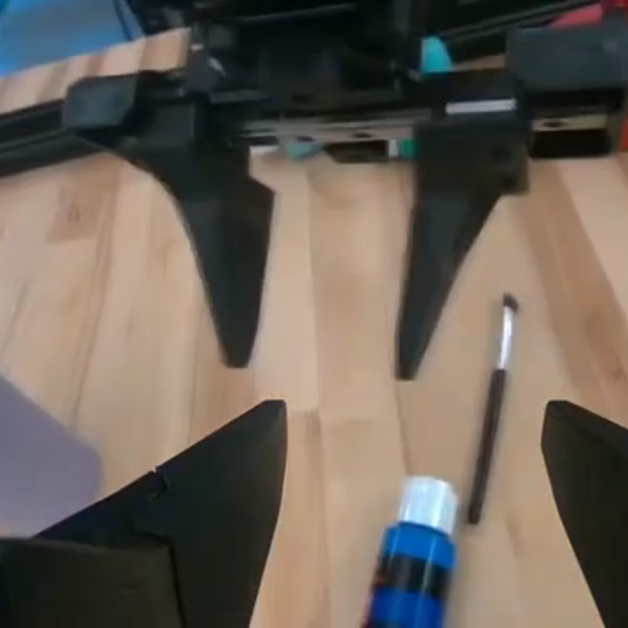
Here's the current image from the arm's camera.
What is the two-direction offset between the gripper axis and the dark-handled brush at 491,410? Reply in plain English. It's 50mm right and 90mm down in the gripper's frame.
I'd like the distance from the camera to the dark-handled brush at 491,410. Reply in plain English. It's about 295mm away.
